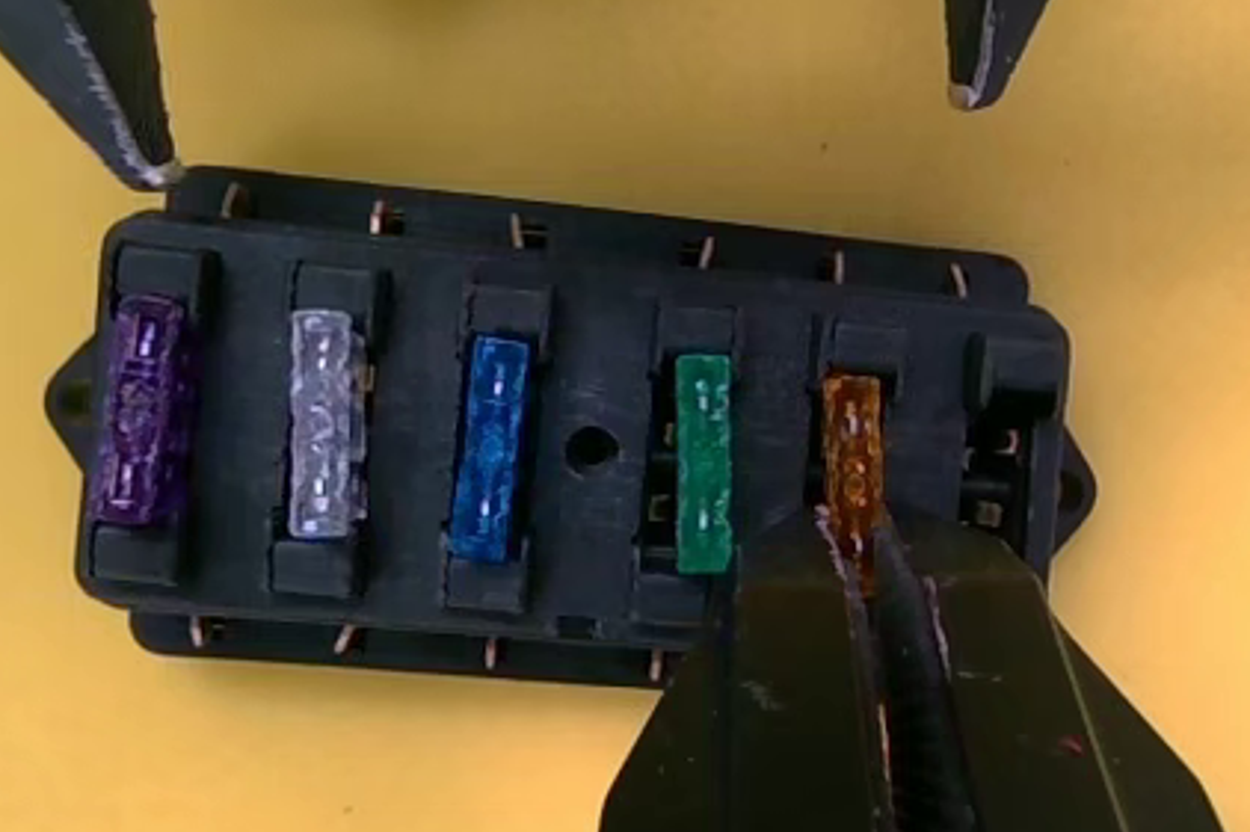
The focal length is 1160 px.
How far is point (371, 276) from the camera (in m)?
0.104
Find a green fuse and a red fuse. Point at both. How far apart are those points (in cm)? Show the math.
Green fuse: at (706, 540), depth ≈ 10.5 cm
Red fuse: at (851, 398), depth ≈ 10.8 cm
Difference in the image plane ≈ 1.9 cm
Depth difference = 10.8 − 10.5 = 0.3 cm
Total distance = √(difference in the image plane² + depth difference²) = √(1.9² + 0.3²) = 1.9 cm
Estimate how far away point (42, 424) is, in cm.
12.6
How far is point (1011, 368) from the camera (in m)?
0.110
